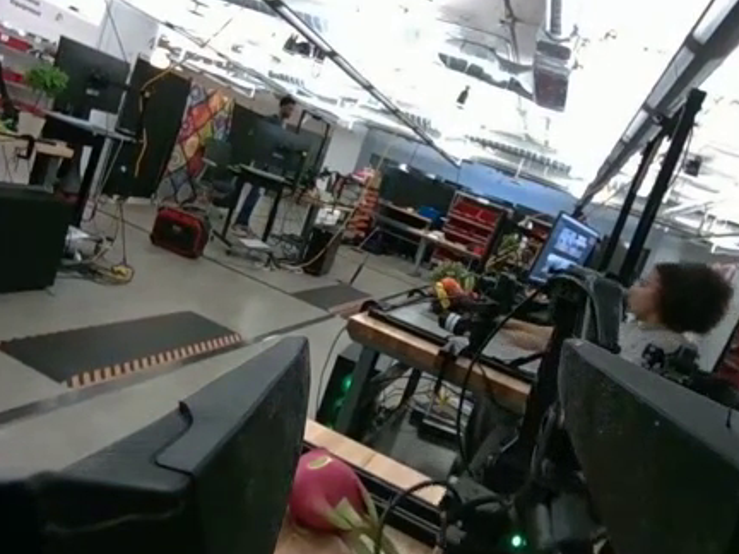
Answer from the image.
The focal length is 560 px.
**Estimate the true distance between the surface at (81, 300) and the surface at (591, 129).**
I get 4.4 m.

**The surface at (356, 542) vs the surface at (700, 26), which is nearer the lens?**
The surface at (356, 542), it seems.

**Estimate how far from the lens the surface at (702, 182) is.**
4.8 m.

**i need the depth for the surface at (81, 300)**
The depth is 3.4 m.

